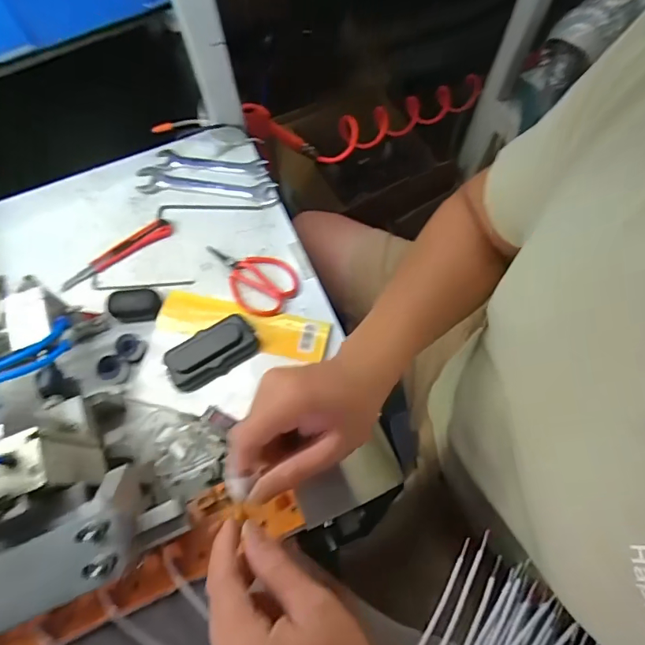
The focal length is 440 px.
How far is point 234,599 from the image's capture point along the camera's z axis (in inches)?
9.63

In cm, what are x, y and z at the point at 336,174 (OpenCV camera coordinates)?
(3.9, -41.4, 124.0)

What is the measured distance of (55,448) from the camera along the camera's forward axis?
1.108ft

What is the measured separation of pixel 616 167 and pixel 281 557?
0.29 metres

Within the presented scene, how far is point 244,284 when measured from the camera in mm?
557

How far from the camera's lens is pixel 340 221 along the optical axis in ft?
2.39

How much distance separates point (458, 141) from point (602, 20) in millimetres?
536

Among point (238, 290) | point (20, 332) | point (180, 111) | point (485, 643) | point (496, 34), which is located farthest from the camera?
point (180, 111)

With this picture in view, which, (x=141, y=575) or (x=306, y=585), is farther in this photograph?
(x=141, y=575)

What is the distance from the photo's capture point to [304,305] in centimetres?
54.7

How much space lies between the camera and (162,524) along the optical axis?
31.2 centimetres

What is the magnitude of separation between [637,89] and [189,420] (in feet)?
1.56

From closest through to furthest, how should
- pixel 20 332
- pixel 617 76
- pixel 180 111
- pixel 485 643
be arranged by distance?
pixel 617 76
pixel 485 643
pixel 20 332
pixel 180 111

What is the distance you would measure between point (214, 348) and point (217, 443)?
0.343 ft

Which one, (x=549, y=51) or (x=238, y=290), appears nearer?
(x=238, y=290)

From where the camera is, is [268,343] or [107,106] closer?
[268,343]

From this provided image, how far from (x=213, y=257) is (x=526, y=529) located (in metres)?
0.45

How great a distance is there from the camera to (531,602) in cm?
32.4

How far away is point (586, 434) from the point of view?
262mm

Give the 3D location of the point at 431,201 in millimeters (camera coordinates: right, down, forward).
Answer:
(254, -281, 1030)

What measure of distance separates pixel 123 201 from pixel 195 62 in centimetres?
20.4

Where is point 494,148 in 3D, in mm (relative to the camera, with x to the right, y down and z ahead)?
(386, -391, 996)

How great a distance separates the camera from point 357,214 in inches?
40.15
